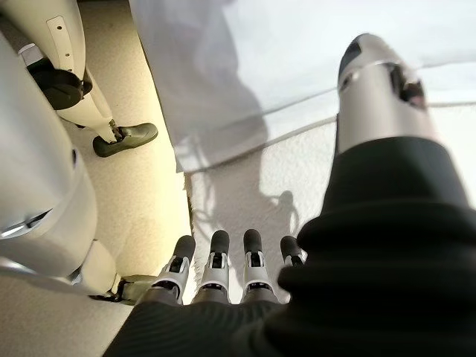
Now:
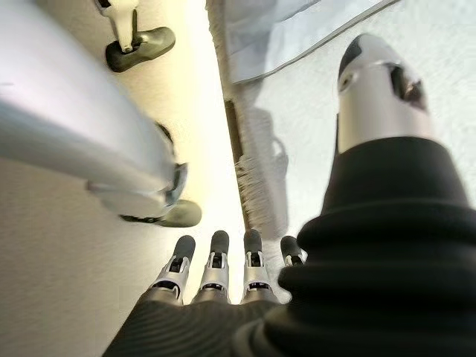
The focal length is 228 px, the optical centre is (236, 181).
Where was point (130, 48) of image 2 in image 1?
[114, 140]
